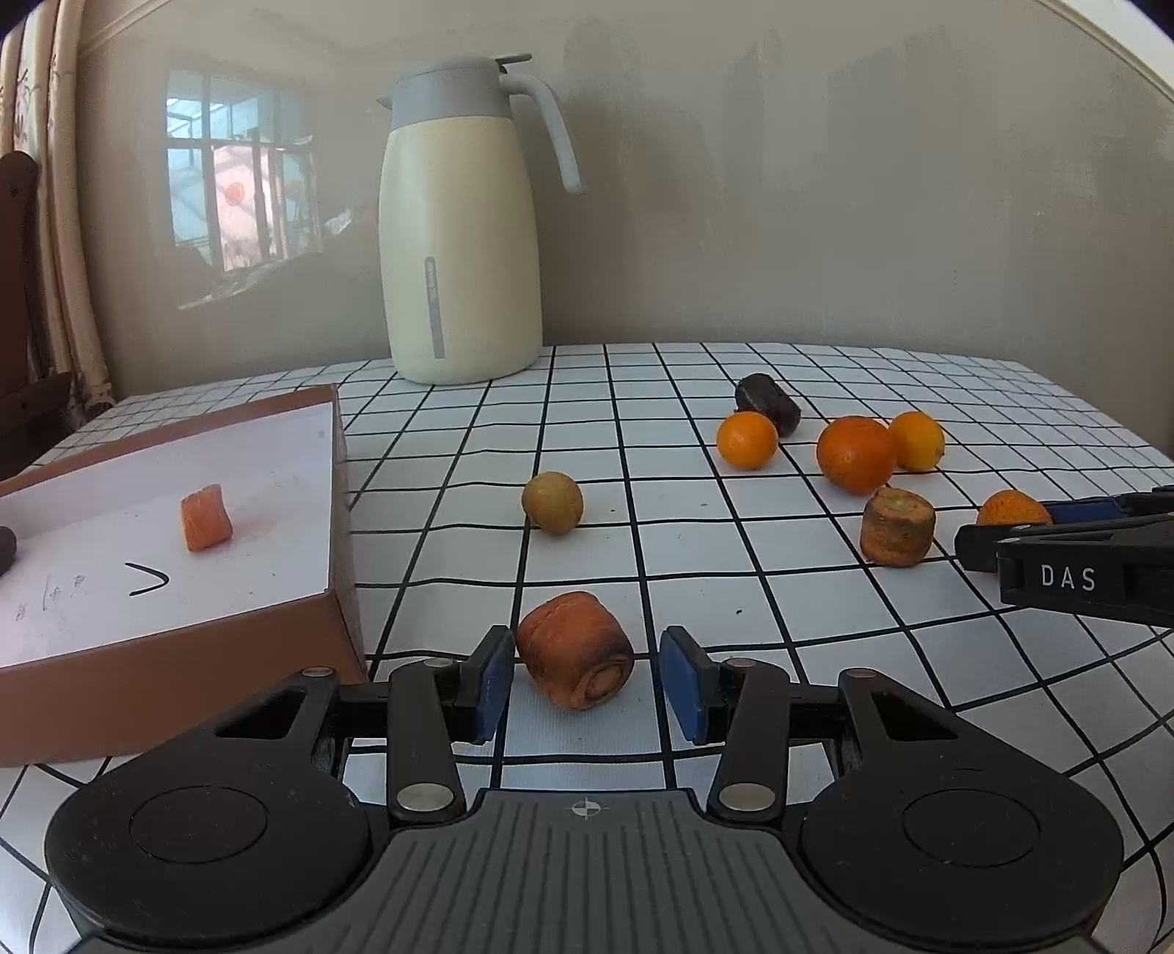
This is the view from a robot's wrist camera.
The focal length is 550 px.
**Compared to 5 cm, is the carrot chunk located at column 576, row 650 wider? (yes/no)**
no

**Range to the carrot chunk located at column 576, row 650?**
5.6 in

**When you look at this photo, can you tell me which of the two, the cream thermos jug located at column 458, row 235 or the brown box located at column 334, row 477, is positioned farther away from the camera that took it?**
the cream thermos jug

